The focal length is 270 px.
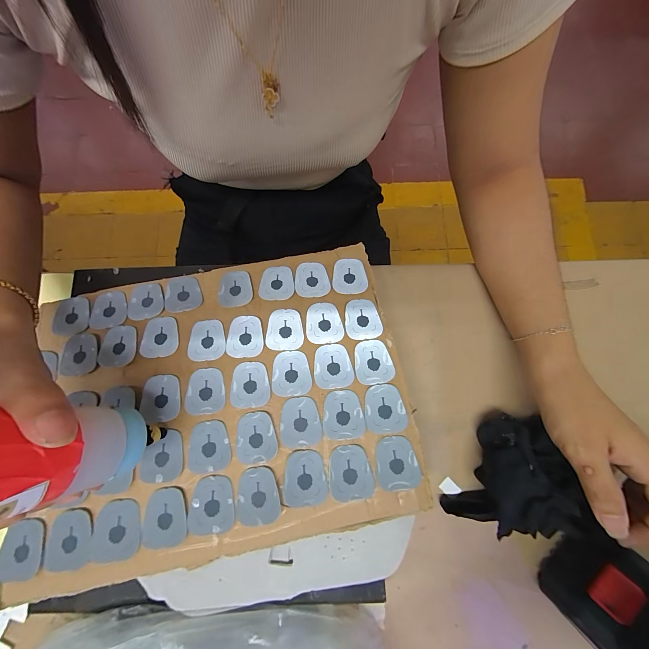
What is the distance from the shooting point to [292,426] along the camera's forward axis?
225mm

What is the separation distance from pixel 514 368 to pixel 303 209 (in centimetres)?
33.9

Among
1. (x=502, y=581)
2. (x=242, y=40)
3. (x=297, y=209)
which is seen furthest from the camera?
(x=297, y=209)

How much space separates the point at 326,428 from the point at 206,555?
0.126 metres

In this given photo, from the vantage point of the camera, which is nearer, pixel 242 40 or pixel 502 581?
pixel 242 40

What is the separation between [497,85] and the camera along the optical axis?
23.7cm

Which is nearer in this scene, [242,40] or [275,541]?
[242,40]

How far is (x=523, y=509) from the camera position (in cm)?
21.4

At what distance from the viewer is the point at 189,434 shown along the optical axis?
0.226 metres

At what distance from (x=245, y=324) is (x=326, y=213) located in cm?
25.7

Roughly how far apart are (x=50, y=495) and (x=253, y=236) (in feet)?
1.073

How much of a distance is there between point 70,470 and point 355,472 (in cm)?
17.6

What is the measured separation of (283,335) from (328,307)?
48 mm

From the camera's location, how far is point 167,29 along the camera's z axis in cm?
16.2

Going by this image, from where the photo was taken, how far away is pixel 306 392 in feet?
0.763

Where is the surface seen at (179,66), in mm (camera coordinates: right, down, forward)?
(-95, -168, 178)

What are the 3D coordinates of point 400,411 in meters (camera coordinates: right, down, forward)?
(0.063, 0.072, 0.226)

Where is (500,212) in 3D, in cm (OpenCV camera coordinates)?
(17.4, -11.1, 27.0)

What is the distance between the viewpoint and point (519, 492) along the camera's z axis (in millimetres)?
219

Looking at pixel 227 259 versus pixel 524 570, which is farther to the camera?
pixel 227 259

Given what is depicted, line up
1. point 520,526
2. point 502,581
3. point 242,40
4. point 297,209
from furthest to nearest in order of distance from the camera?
point 297,209 → point 502,581 → point 520,526 → point 242,40

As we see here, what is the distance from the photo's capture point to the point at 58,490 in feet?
0.453

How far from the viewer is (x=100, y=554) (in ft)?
0.656
